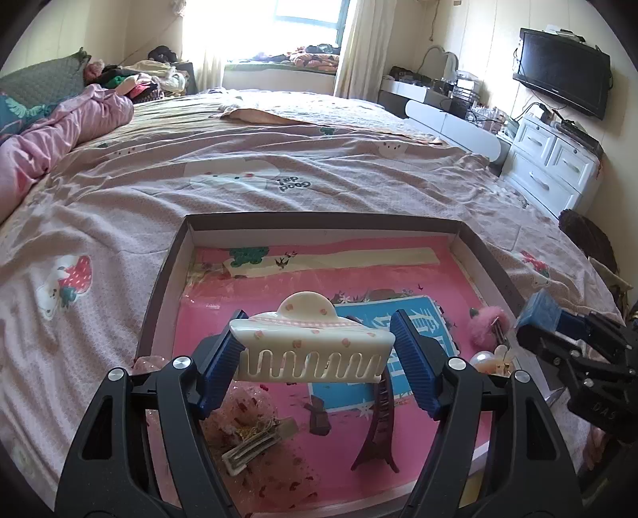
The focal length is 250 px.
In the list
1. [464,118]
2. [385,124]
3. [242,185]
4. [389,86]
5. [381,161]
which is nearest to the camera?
[242,185]

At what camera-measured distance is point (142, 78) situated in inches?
43.18

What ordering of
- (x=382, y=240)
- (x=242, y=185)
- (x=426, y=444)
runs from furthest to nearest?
(x=242, y=185), (x=382, y=240), (x=426, y=444)

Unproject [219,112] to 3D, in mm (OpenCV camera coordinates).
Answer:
(-352, -509, 725)

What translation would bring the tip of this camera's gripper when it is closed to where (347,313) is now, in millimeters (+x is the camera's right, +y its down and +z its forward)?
(23, 11, 56)

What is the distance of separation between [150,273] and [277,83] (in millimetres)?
2685

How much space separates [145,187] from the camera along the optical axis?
282 millimetres

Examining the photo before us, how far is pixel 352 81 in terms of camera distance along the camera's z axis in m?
2.090

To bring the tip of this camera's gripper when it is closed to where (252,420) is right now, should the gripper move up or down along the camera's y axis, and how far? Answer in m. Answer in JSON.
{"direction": "down", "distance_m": 0.040}

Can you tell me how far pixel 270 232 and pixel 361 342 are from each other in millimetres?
151

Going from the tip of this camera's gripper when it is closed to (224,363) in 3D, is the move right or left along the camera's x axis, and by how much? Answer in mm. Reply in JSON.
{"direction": "left", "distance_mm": 34}

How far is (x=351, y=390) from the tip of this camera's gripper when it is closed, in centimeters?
5.8

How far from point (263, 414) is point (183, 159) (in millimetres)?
413

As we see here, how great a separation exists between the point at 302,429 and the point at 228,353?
0.258ft

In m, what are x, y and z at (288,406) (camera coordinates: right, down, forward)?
(-0.018, 0.092, 0.127)

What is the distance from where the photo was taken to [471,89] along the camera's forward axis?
1.387 m

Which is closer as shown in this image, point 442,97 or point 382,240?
point 382,240

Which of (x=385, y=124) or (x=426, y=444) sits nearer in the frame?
(x=426, y=444)

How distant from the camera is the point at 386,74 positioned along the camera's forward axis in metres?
2.155

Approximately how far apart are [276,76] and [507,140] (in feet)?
7.325

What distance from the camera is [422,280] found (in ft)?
0.743

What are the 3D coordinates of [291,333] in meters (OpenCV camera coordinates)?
(-0.011, 0.032, 0.095)

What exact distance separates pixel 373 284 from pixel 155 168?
1.209 ft

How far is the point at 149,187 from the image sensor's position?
0.947 feet

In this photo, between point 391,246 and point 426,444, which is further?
point 391,246

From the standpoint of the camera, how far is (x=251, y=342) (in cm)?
9.0

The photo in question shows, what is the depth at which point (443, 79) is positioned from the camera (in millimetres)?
1730
